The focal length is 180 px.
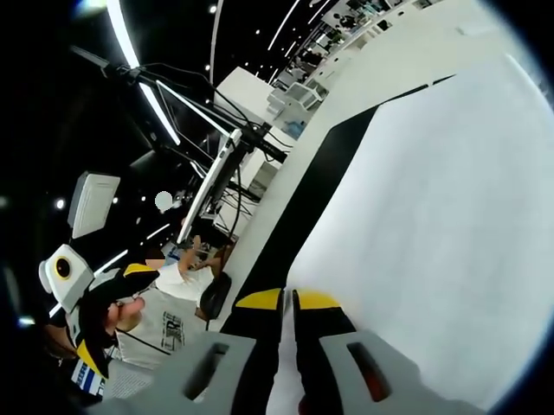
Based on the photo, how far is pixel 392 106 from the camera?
138 mm

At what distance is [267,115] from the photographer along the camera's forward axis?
12.114 feet

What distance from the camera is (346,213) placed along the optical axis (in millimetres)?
130

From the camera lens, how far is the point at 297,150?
381 mm

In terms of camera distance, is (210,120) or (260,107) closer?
(210,120)

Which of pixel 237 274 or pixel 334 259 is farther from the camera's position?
pixel 237 274

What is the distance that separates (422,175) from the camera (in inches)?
3.14

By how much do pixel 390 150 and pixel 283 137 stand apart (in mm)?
1795

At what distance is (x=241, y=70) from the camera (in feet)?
11.676

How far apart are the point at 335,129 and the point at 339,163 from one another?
0.100 meters

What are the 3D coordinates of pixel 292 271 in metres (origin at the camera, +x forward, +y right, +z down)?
(0.150, 0.006, 0.051)

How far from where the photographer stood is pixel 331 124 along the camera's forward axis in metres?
0.274

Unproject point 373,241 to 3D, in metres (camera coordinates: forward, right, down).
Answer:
(0.093, 0.050, 0.017)

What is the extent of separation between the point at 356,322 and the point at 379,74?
336 millimetres

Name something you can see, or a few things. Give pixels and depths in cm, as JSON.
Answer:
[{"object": "page", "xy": [416, 199], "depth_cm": 7.8}]

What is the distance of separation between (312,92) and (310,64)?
86.25 inches

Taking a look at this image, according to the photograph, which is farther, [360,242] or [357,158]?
[357,158]

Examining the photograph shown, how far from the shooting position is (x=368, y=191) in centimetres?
11.9
